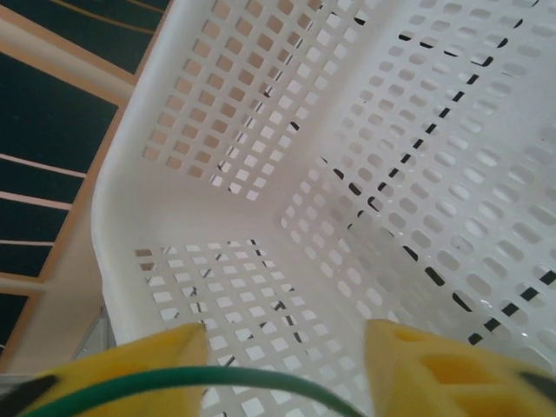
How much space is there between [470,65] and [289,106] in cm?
11.5

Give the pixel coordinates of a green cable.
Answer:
[217,377]

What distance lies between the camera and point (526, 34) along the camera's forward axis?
175mm

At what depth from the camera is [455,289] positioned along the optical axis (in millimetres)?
166

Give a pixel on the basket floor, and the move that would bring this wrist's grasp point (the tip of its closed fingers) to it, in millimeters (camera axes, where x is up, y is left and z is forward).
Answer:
(365, 217), offset (31, -54, 126)

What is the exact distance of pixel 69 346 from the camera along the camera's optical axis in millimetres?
635

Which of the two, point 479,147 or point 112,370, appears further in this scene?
point 479,147

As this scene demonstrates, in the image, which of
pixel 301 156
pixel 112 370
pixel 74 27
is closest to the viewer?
pixel 112 370

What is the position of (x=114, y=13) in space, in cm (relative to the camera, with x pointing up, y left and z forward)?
(20.4, 16.8, 34.9)

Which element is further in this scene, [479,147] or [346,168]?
[346,168]

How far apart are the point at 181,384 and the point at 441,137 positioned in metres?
0.18

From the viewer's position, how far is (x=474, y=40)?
19.5 centimetres

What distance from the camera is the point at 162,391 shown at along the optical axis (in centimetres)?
6.3

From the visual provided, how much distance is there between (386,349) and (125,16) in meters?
0.41

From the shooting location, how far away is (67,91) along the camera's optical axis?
0.38 metres

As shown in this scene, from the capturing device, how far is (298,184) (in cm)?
27.1

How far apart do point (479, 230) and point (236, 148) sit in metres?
0.16

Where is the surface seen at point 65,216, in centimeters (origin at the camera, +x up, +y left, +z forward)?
(-0.6, 29.2, 46.8)

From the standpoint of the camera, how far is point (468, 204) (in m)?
0.17
